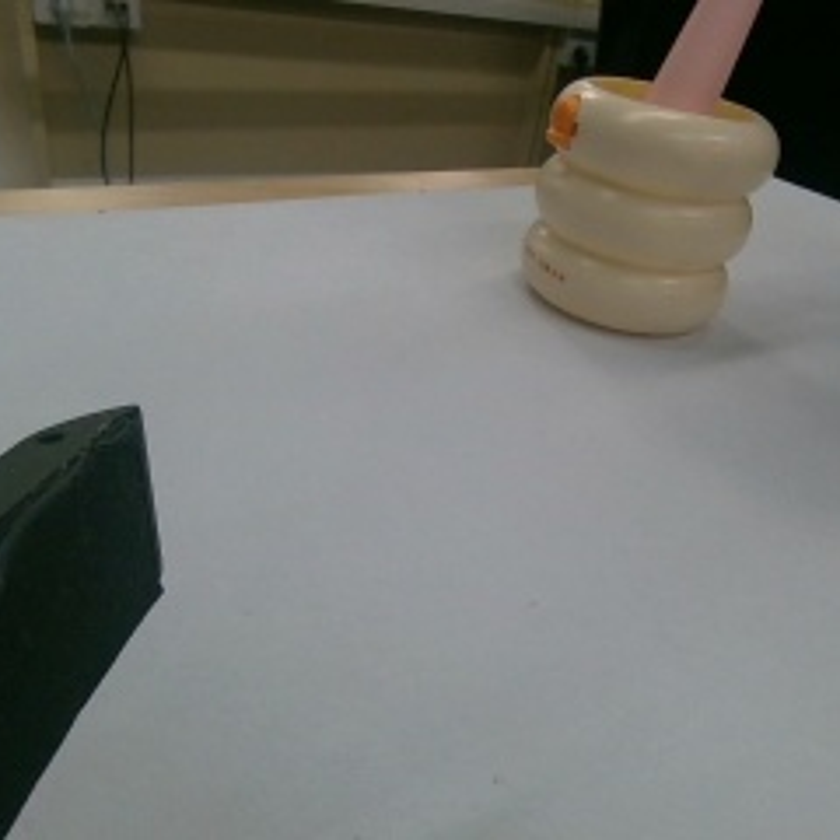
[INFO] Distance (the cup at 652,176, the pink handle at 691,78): 0.050 metres.
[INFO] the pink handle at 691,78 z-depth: 0.325 metres.
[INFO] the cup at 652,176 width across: 0.096 metres.
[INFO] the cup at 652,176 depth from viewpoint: 0.316 metres.
